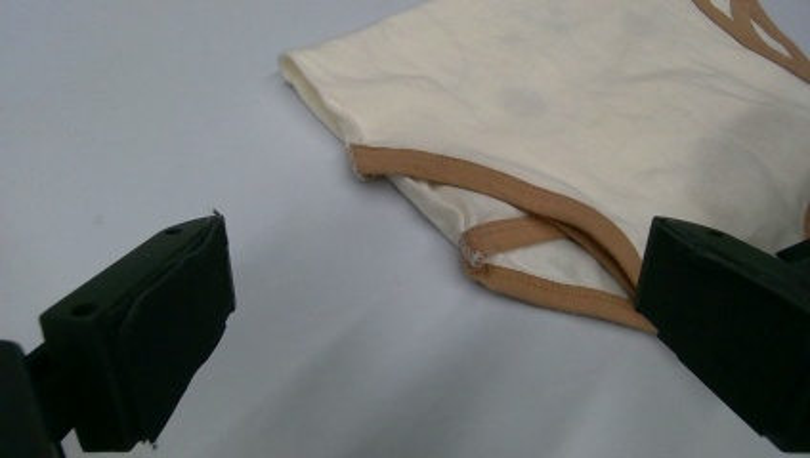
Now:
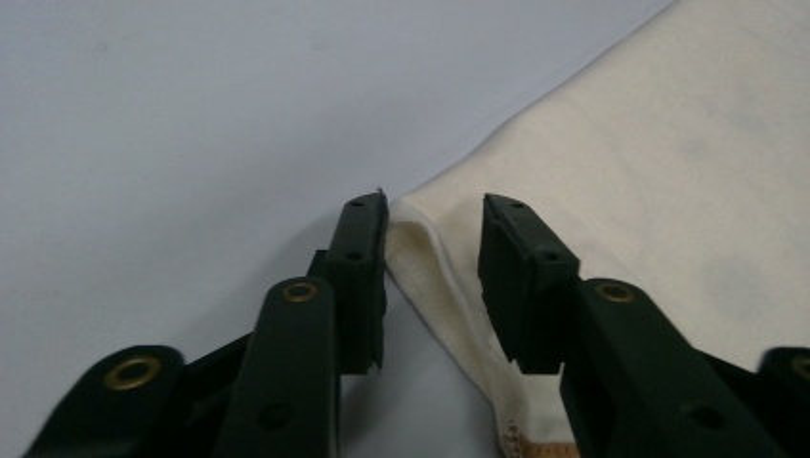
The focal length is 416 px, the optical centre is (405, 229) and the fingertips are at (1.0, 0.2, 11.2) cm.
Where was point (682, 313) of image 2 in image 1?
[482, 112]
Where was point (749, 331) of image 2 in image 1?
[525, 121]
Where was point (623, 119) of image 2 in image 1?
[460, 20]
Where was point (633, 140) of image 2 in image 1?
[465, 30]
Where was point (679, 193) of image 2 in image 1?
[492, 57]
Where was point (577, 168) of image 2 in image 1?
[422, 43]
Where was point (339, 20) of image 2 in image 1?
out of view
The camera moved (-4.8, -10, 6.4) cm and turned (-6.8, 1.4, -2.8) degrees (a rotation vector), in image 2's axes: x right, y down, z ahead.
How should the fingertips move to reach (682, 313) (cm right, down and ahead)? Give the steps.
Same point in image 1: (482, 112)
Lens distortion: small
Corrected for the turn = (482, 112) rotated by (6.8, -1.4, 2.8) degrees = (482, 61)
Disparity in y = 61 − 313 = -252 px
Pixels from centre = 61 − 229 = -168 px
Depth = (focal length × move down − pixels from centre × move ahead) / disparity = (416 × (-10) − (-168) × 6.4) / (-252) = (-4160 − (-1075.2)) / (-252) = -3084.8 / (-252) = 12.2 cm
Right of the camera = (x − centre x) × depth / focal length = (682 − 405) × 12.2 / 416 = 8.1 cm
Down from the camera = (y − centre y) × depth / focal length = (313 − 229) × 12.2 / 416 = 2.5 cm
From the fingertips = (right, down, depth) − fingertips = (8.1, 2.5, 12.2) − (1.0, 0.2, 11.2) = (7.1, 2.3, 1.0) cm
Is that point where the fingertips would close? no
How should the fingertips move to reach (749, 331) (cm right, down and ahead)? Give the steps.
Same point in image 1: (525, 121)
Lens distortion: small
Corrected for the turn = (525, 121) rotated by (6.8, -1.4, 2.8) degrees = (525, 73)
Disparity in y = 73 − 331 = -258 px
Pixels from centre = 73 − 229 = -156 px
Depth = (focal length × move down − pixels from centre × move ahead) / disparity = (416 × (-10) − (-156) × 6.4) / (-258) = (-4160 − (-998.4)) / (-258) = -3161.6 / (-258) = 12.3 cm
Right of the camera = (x − centre x) × depth / focal length = (749 − 405) × 12.3 / 416 = 10.2 cm
Down from the camera = (y − centre y) × depth / focal length = (331 − 229) × 12.3 / 416 = 3.0 cm
From the fingertips = (right, down, depth) − fingertips = (10.2, 3.0, 12.3) − (1.0, 0.2, 11.2) = (9.2, 2.8, 1.1) cm
Is that point where the fingertips would close? no
